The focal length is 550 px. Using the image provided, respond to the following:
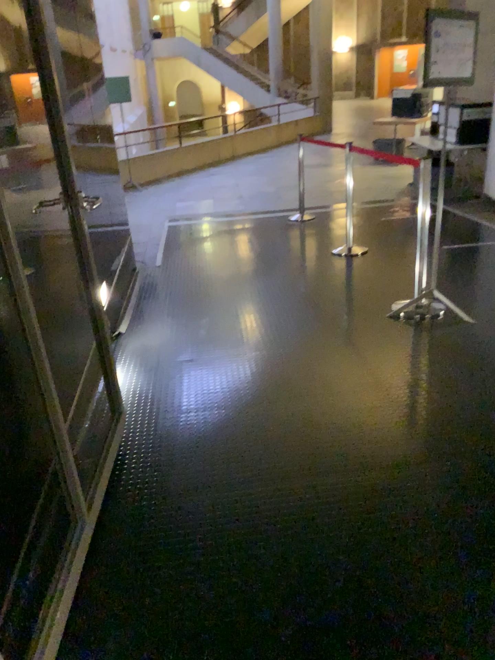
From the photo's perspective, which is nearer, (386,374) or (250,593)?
(250,593)

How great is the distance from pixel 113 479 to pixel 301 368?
4.04ft

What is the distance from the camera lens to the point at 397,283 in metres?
4.08

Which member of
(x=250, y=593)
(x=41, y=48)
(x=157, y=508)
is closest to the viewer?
(x=250, y=593)

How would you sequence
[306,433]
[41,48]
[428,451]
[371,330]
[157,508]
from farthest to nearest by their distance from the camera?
[371,330]
[306,433]
[428,451]
[157,508]
[41,48]

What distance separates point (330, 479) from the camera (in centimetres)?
216

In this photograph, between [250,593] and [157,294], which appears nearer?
[250,593]

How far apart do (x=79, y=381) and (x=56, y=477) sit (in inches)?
14.9

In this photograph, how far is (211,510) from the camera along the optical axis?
2.03 m

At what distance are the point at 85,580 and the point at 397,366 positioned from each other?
191cm

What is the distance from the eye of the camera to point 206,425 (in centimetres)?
258

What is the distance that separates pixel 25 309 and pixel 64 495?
24.0 inches

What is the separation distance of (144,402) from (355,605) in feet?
5.01

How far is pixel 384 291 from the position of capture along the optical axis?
13.0 ft

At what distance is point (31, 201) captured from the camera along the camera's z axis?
1535mm

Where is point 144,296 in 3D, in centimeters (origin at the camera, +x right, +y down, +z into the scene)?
(-80, -21, 426)

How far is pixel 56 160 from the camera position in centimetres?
197

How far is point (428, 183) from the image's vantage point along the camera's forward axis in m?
3.47

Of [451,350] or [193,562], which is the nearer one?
[193,562]

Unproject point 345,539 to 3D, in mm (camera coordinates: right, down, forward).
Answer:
(337, 734, 1854)

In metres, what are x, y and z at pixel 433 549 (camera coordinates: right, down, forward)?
(0.61, 0.74, 1.79)

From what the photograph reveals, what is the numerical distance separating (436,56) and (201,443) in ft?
8.07

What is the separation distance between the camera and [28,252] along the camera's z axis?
154 cm
